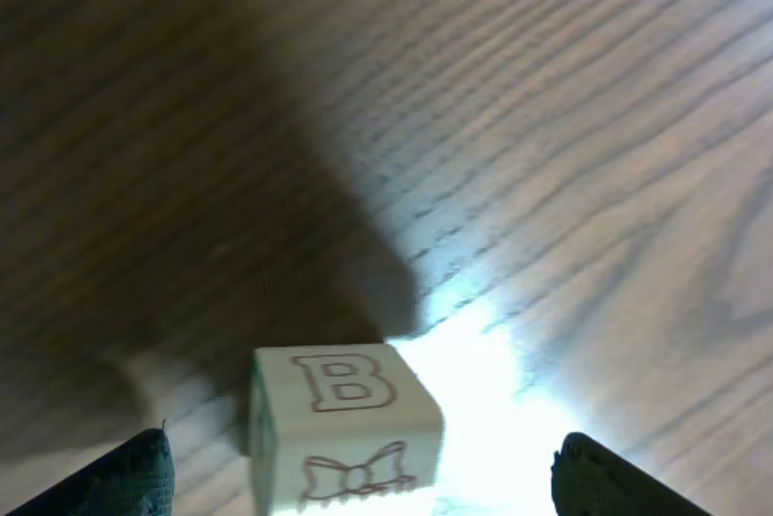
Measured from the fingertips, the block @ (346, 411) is 0.6 in away.
